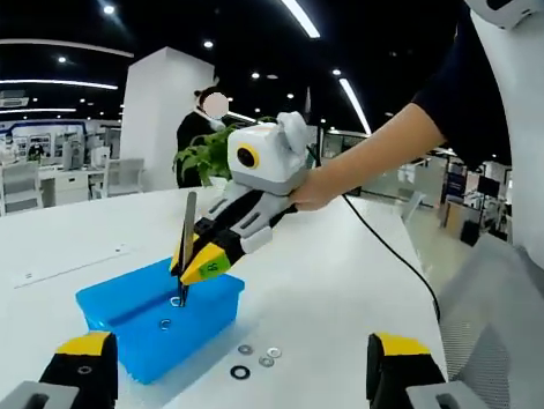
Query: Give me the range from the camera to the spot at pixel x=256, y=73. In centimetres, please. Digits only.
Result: 404.7
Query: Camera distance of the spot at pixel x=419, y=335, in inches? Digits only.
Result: 10.3
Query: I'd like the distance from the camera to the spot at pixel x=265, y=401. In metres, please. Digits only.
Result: 0.161
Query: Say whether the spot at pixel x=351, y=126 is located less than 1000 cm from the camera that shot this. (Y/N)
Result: Y
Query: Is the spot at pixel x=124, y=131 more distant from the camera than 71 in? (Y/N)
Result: Y
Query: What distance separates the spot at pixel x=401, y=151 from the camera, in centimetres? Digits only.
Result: 28.1
